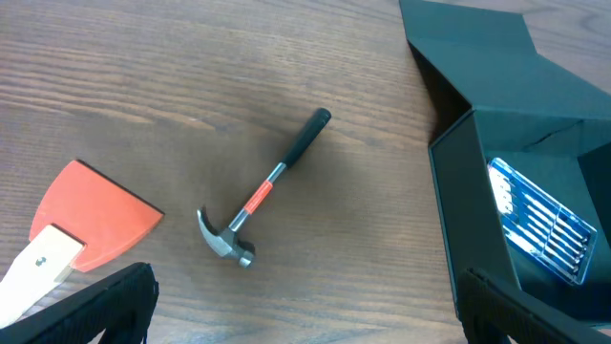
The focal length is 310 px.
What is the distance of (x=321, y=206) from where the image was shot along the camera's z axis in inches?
12.04

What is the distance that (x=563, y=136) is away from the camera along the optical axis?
32.9 centimetres

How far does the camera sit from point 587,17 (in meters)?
0.497

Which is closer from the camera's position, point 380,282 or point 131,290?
point 131,290

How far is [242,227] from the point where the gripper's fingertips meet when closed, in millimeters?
201

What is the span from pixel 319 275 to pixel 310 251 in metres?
0.023

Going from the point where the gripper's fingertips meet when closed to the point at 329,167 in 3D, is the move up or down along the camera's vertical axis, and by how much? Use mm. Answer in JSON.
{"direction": "up", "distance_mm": 39}

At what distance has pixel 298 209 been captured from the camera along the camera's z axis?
301 mm

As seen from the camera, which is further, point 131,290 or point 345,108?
point 345,108

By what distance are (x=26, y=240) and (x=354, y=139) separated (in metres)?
0.312

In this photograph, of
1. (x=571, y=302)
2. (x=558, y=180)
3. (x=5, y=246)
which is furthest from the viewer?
(x=558, y=180)

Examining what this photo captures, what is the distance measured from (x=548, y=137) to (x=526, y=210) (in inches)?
3.30

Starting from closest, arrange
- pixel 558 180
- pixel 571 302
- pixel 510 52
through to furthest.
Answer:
pixel 571 302 → pixel 558 180 → pixel 510 52

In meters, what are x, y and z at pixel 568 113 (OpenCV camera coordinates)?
(0.256, -0.058, 0.302)

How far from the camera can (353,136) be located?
0.343 metres

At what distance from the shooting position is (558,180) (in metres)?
0.362

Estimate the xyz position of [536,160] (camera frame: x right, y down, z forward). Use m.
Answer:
(0.273, -0.015, 0.367)

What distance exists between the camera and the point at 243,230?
0.937ft

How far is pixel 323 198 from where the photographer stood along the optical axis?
1.016 feet

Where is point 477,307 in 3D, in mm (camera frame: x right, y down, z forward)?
(47, 37, 84)

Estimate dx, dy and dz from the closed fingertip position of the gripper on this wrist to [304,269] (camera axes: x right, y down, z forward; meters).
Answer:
(-0.003, 0.054, 0.185)

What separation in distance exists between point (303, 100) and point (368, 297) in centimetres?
21.5

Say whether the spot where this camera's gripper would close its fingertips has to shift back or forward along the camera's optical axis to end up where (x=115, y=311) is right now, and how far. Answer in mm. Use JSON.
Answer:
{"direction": "back", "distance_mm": 19}

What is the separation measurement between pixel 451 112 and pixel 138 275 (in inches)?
15.00

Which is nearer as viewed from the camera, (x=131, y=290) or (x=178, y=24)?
(x=131, y=290)

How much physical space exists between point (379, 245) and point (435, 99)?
20.0 cm

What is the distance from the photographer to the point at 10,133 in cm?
28.5
